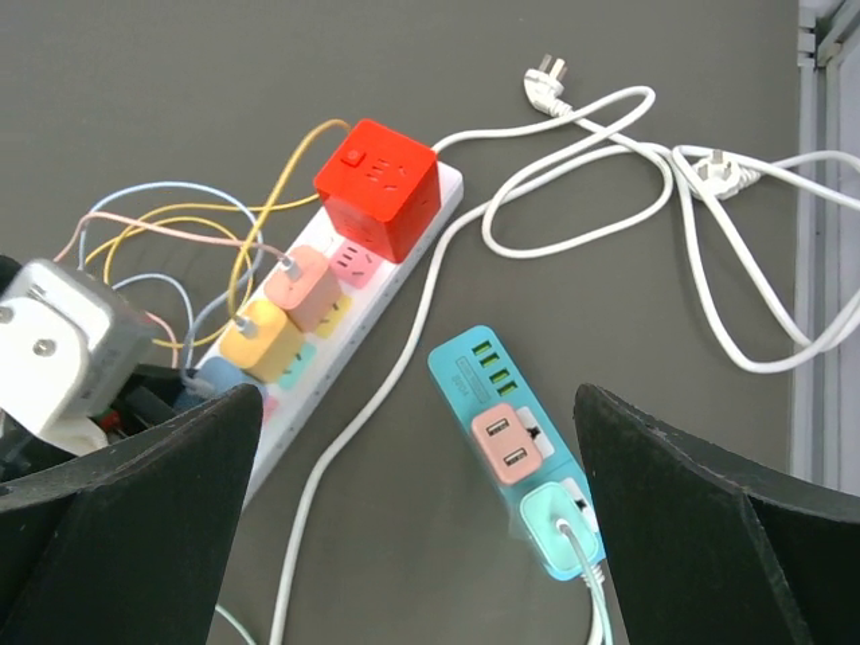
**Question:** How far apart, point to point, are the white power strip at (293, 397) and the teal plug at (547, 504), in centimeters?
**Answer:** around 17.1 centimeters

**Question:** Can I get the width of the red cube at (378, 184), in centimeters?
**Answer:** around 7.6 centimeters

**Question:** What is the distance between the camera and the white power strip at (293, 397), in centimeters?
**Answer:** around 34.2 centimeters

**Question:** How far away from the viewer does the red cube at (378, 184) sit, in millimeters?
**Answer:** around 320 millimeters

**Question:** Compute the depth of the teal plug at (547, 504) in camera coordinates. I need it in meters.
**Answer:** around 0.272 meters

